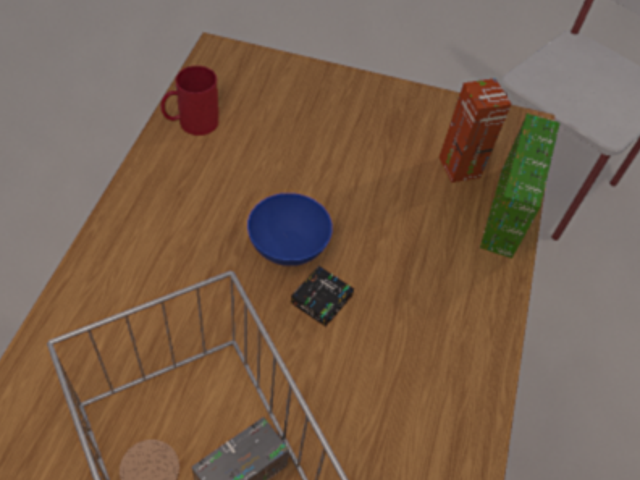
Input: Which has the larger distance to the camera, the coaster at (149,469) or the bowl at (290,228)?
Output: The bowl is more distant.
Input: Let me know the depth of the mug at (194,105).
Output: 1.36 metres or so.
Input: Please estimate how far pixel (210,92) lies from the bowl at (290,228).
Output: ~0.32 metres
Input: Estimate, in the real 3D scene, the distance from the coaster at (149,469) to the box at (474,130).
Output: approx 0.82 metres
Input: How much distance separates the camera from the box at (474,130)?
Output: 1.29 metres, roughly.
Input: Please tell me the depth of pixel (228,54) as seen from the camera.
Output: 1.59 metres.
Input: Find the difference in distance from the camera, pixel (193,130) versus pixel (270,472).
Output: 0.42 metres farther.
